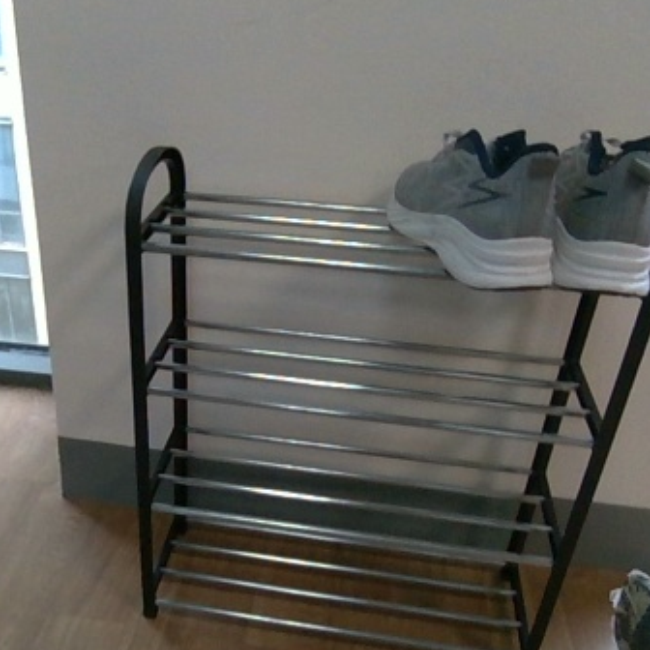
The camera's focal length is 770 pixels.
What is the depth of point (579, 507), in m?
0.742
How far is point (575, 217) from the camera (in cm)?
57.8
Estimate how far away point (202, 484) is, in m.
1.022
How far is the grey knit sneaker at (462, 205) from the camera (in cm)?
65.1
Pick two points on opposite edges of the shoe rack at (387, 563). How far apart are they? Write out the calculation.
True size ≈ 47.9 cm
Opposite edges: (132, 393), (614, 437)
Size in the image = √((614 - 132)² + (437 - 393)²) = 484 px
